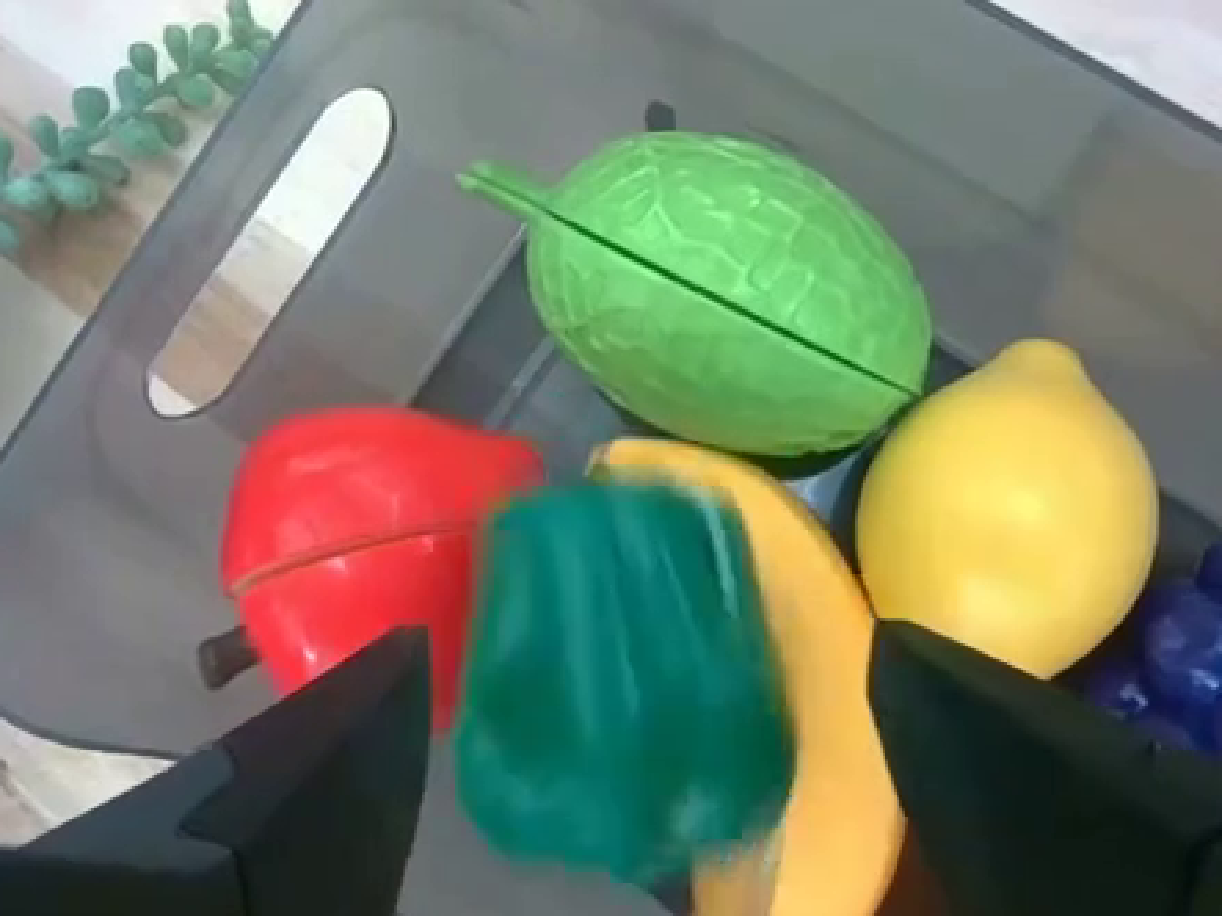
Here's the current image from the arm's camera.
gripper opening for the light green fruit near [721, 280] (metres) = 0.06
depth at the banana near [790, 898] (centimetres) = 14
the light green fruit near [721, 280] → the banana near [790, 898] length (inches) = 4
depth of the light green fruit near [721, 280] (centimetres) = 13
